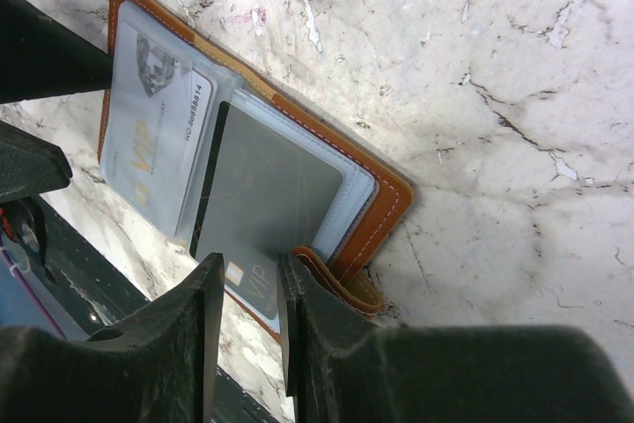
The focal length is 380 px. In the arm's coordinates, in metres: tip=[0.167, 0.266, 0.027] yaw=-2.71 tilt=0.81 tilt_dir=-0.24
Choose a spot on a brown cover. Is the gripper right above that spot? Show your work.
Brown cover: pixel (340, 277)
Spot straight below the gripper: (269, 250)
Gap right in the image ~ 0.031 m
Gap up in the image ~ -0.002 m
Image right, in the arm's axes = (cos(yaw), sin(yaw)) = (cos(-2.71), sin(-2.71)) = (-0.908, -0.418)
Image up, in the arm's axes = (-sin(yaw), cos(yaw)) = (0.418, -0.908)
Move = gap right * image right + gap up * image up = 0.031 * (-0.908, -0.418) + (-0.002) * (0.418, -0.908) = (-0.029, -0.011) m
Target = tip + move = (0.167, 0.266) + (-0.029, -0.011) = (0.138, 0.255) m
Length of the move = sqrt((-0.029)**2 + (-0.011)**2) = 0.031 m
Lined up (within 0.02 m)? 0.031 >= 0.02, so no
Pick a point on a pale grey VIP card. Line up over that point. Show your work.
Pale grey VIP card: pixel (270, 189)
Spot straight below the gripper: (269, 250)
Gap right in the image ~ 0.001 m
Gap up in the image ~ 0.027 m
Image right, in the arm's axes = (cos(yaw), sin(yaw)) = (cos(-2.71), sin(-2.71)) = (-0.908, -0.418)
Image up, in the arm's axes = (-sin(yaw), cos(yaw)) = (0.418, -0.908)
Move = gap right * image right + gap up * image up = 0.001 * (-0.908, -0.418) + 0.027 * (0.418, -0.908) = (0.010, -0.025) m
Target = tip + move = (0.167, 0.266) + (0.010, -0.025) = (0.177, 0.241) m
Length of the move = sqrt(0.010**2 + (-0.025)**2) = 0.027 m
Lined up before moving (within 0.02 m)? 0.027 >= 0.02, so no
